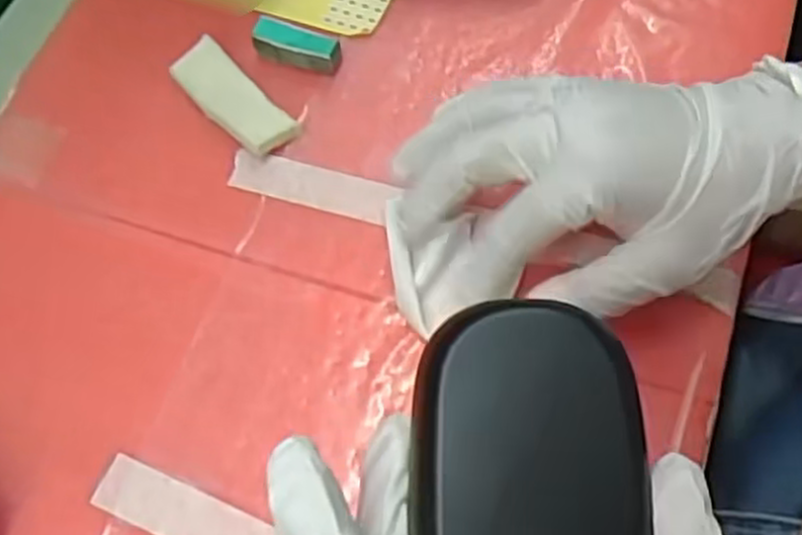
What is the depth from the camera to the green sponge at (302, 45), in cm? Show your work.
Opposite edges: (252, 32), (340, 61)
True size across the line of sight ≈ 4.3 cm
Size in the image = √((340 - 252)² + (61 - 32)²) = 93 px
Focal length ≈ 780 px
Distance from the camera = focal length · true size / size in the image = 780 · 4.3 / 93 = 36.1 cm
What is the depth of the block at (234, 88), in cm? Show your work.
Opposite edges: (185, 52), (281, 147)
True size across the line of sight ≈ 6.2 cm
Size in the image = √((281 - 185)² + (147 - 52)²) = 135 px
Distance from the camera = focal length · true size / size in the image = 780 · 6.2 / 135 = 35.8 cm
